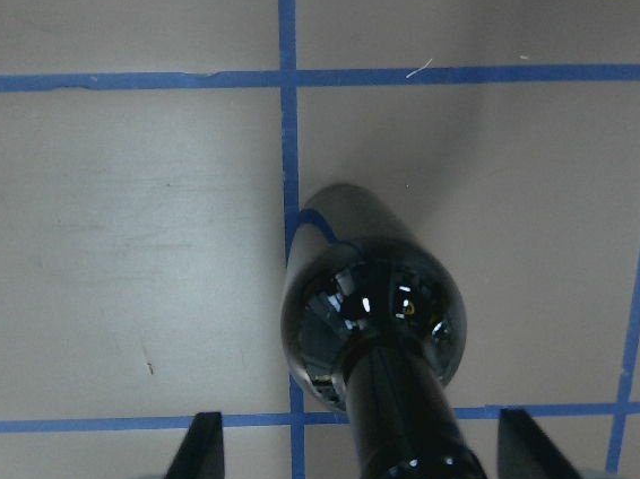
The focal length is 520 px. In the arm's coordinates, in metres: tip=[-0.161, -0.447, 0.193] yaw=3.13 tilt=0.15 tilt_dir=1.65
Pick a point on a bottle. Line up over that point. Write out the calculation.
Bottle: at (373, 313)
Spot straight below the gripper: (353, 401)
Offset right in the image ≈ 0.008 m
Offset up in the image ≈ 0.027 m
Image right, in the arm's axes = (cos(yaw), sin(yaw)) = (cos(3.13), sin(3.13)) = (-1.000, 0.012)
Image up, in the arm's axes = (-sin(yaw), cos(yaw)) = (-0.012, -1.000)
Move = offset right × image right + offset up × image up = 0.008 × (-1.000, 0.012) + 0.027 × (-0.012, -1.000) = (-0.008, -0.027) m
Goal = tip + move = (-0.161, -0.447) + (-0.008, -0.027) = (-0.169, -0.474) m
Length of the move = √((-0.008)² + (-0.027)²) = 0.028 m
Lined up already (within 0.02 m)? 0.028 ≥ 0.02, so no
